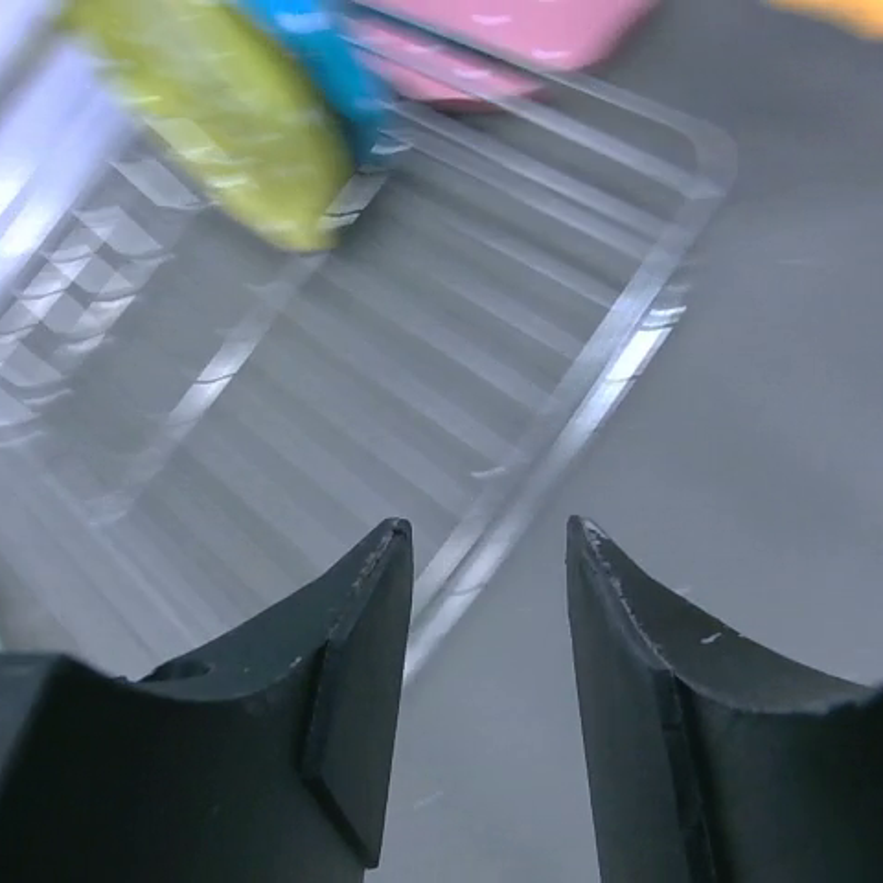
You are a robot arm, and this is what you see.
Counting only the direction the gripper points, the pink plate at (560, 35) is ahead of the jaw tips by 364 mm.
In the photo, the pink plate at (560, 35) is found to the right of the gripper.
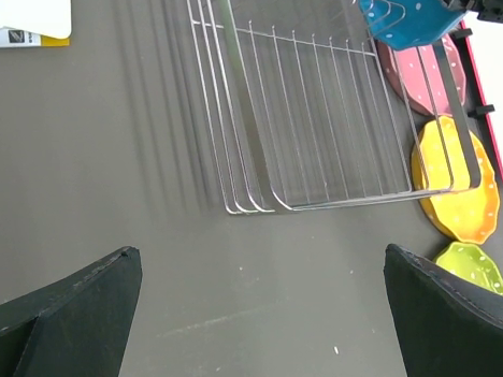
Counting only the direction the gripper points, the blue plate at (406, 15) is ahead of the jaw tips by 396 mm.
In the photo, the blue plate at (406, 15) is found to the right of the gripper.
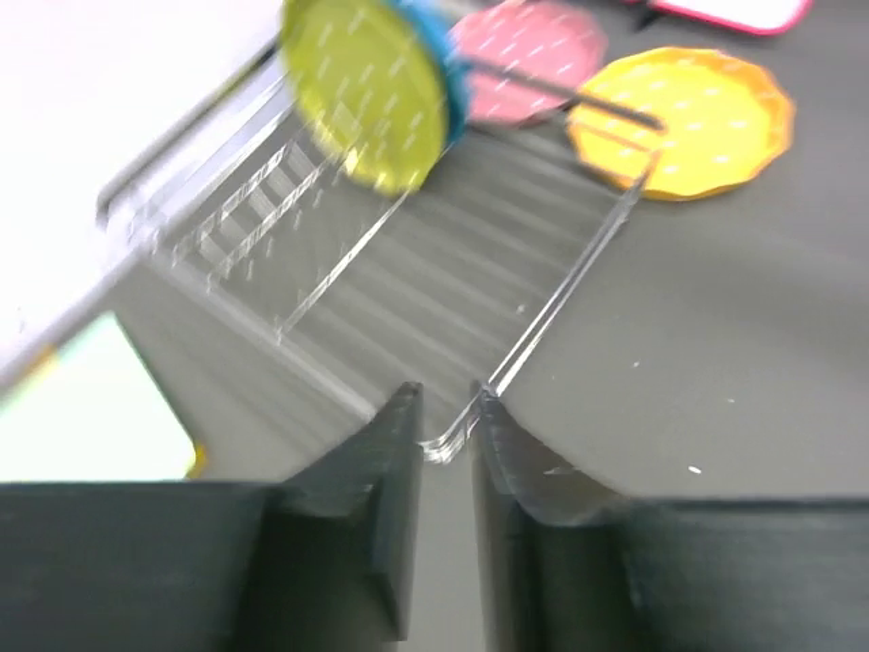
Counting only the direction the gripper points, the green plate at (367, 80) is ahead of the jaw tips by 408 mm.
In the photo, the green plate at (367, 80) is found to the left of the gripper.
